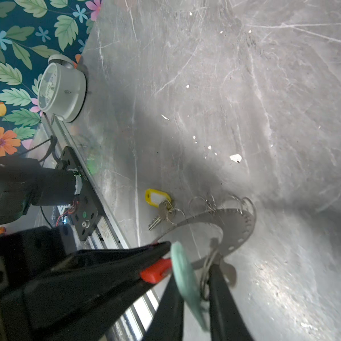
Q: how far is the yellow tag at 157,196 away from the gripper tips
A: 17.4 cm
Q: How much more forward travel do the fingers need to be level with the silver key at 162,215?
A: 13.7 cm
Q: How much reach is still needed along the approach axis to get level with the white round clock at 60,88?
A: 35.4 cm
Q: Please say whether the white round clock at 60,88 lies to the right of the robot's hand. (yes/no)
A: no
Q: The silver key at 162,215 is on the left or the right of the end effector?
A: left
